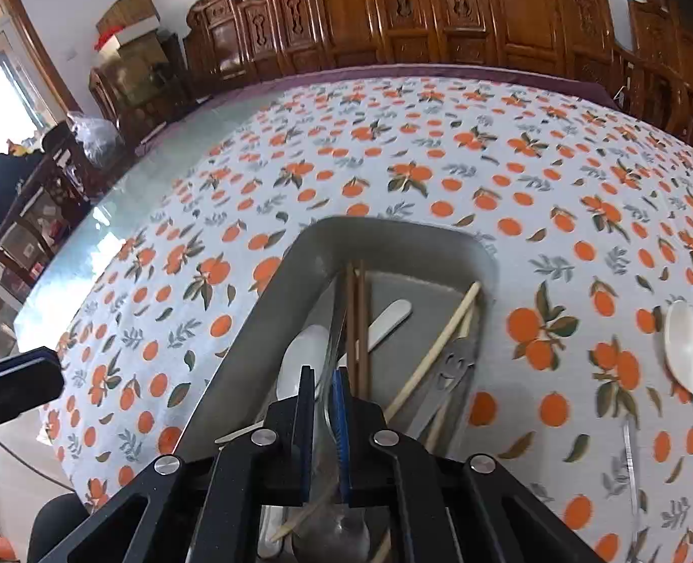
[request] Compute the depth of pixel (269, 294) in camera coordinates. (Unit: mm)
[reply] 178 mm
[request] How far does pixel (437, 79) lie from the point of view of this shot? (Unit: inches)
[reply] 19 in
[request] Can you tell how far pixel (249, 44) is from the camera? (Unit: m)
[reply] 1.19 m
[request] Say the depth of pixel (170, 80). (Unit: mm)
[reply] 1270 mm
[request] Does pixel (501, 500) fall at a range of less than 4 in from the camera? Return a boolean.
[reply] true
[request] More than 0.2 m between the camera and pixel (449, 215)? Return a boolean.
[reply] true
